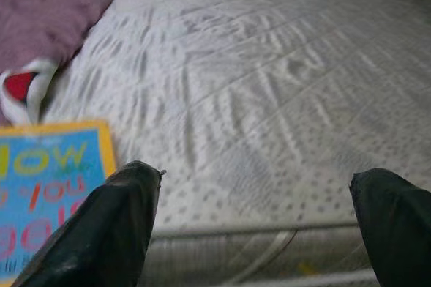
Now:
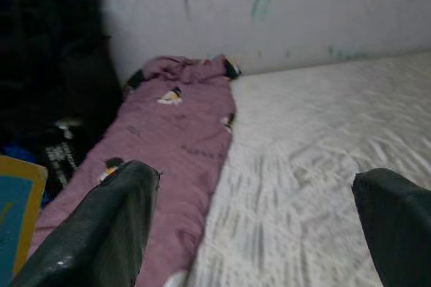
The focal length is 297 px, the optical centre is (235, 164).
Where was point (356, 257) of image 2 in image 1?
[232, 77]
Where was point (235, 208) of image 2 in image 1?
[119, 38]
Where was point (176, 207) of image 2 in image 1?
[45, 20]
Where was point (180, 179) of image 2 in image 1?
[51, 3]
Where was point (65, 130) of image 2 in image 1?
out of view
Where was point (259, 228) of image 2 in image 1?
[143, 53]
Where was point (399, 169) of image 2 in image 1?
[278, 33]
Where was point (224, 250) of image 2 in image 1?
[103, 63]
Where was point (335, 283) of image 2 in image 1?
[211, 90]
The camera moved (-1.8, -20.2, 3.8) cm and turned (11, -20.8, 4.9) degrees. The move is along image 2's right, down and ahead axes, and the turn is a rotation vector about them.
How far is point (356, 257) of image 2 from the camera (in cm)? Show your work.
In image 1: (232, 77)
Lens distortion: small
With the camera's turn undone = (232, 77) rotated by (-11, 20.8, -4.9) degrees = (337, 129)
Parallax in y = 129 - 257 = -128 px
Pixels from centre = 129 - 164 = -35 px
Depth = (focal length * move down - pixels from centre * move ahead) / parallax = (297 * (-20.2) - (-35) * 3.8) / (-128) = (-5999.4 - (-133)) / (-128) = -5866.4 / (-128) = 45.8 cm
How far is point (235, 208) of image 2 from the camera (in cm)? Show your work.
In image 1: (119, 38)
Lens distortion: small
With the camera's turn undone = (119, 38) rotated by (-11, 20.8, -4.9) degrees = (229, 112)
Parallax in y = 112 - 208 = -96 px
Pixels from centre = 112 - 164 = -52 px
Depth = (focal length * move down - pixels from centre * move ahead) / parallax = (297 * (-20.2) - (-52) * 3.8) / (-96) = (-5999.4 - (-197.6)) / (-96) = -5801.8 / (-96) = 60.4 cm
